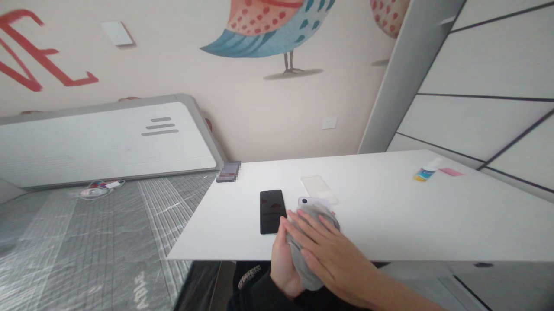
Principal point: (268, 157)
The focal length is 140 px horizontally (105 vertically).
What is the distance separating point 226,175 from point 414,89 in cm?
96.2

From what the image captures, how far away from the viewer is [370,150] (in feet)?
3.129

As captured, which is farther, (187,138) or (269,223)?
(187,138)

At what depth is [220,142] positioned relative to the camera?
38.33 inches

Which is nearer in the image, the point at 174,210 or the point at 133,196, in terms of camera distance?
the point at 174,210

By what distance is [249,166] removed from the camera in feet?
2.076

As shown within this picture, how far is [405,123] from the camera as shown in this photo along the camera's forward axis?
2.385 feet

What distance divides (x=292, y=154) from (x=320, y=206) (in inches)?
29.76

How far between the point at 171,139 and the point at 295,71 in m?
0.810

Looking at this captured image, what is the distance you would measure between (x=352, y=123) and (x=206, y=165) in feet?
3.417

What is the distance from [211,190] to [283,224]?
1.124 ft

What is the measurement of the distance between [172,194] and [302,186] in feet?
2.421

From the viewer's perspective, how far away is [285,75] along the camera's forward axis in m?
0.697

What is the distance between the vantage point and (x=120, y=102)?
2.424 ft

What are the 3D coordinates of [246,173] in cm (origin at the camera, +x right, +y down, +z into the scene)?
(-9.3, 8.8, 57.2)

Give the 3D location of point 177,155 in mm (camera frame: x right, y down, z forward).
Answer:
(-553, -19, 838)

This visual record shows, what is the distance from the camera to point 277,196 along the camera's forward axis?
0.431m

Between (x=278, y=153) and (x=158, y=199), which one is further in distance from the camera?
(x=278, y=153)

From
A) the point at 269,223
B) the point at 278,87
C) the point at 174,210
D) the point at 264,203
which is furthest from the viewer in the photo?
the point at 278,87

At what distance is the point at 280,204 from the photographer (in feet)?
1.334

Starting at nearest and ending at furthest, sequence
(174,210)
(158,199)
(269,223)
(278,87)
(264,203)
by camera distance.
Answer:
1. (269,223)
2. (264,203)
3. (174,210)
4. (158,199)
5. (278,87)

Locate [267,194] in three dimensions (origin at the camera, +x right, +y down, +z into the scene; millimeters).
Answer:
(-2, 159, 442)

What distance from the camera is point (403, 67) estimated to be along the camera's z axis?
0.617 meters
